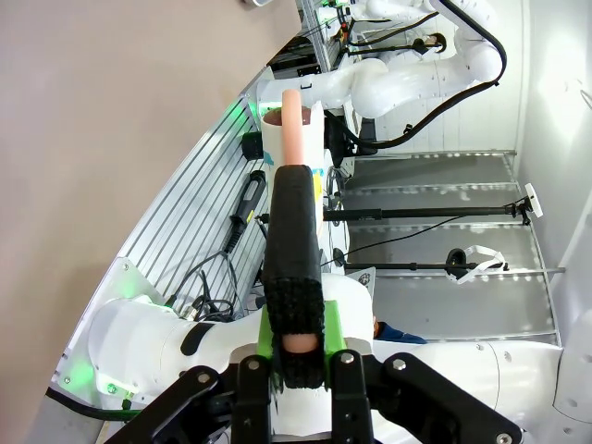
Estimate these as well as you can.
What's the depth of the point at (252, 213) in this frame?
~0.90m
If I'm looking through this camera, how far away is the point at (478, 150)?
~3.94m
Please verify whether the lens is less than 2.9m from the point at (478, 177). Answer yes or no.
no
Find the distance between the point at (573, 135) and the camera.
~2.10m
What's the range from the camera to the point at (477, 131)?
~3.74m
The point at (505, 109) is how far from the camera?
~3.36m
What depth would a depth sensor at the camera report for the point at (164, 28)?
~0.38m
